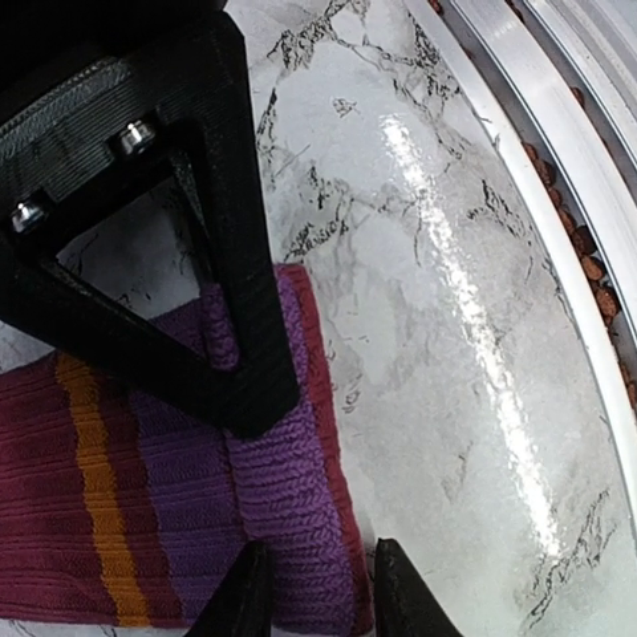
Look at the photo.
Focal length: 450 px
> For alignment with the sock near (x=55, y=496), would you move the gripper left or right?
Left
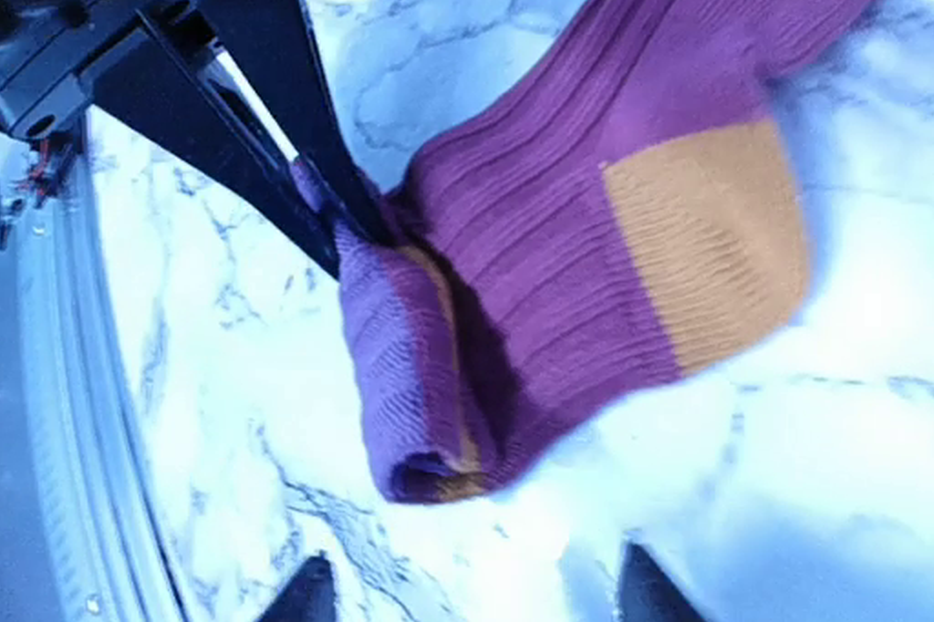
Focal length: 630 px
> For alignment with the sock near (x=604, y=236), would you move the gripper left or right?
Right
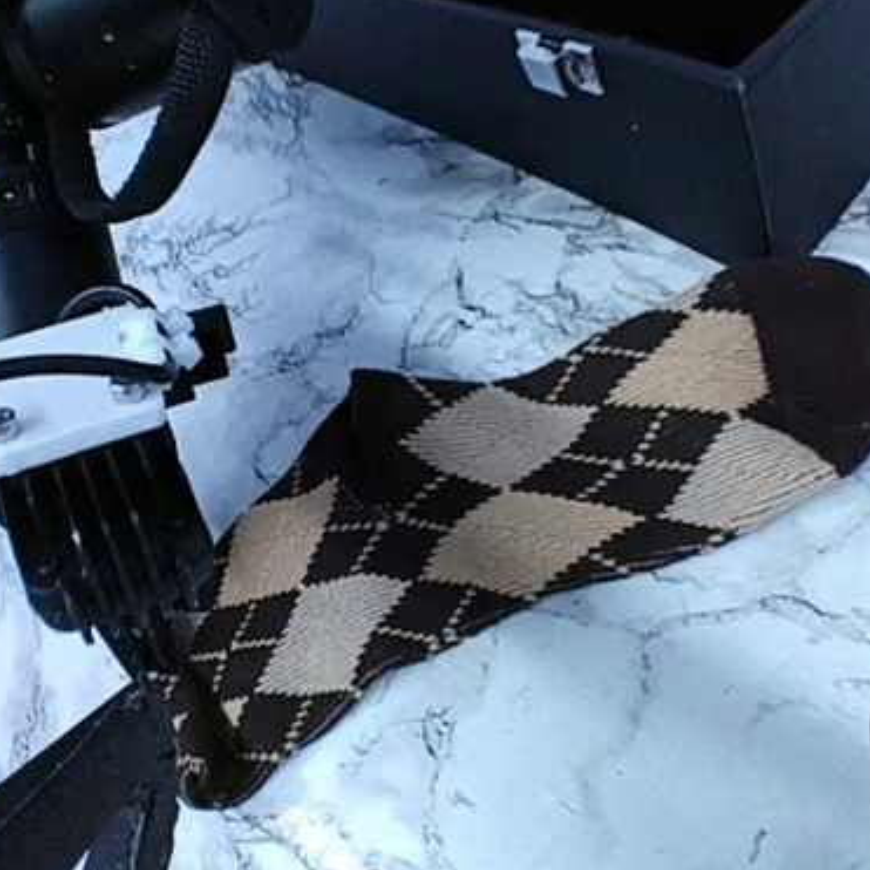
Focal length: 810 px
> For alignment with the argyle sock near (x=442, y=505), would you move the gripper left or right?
Left
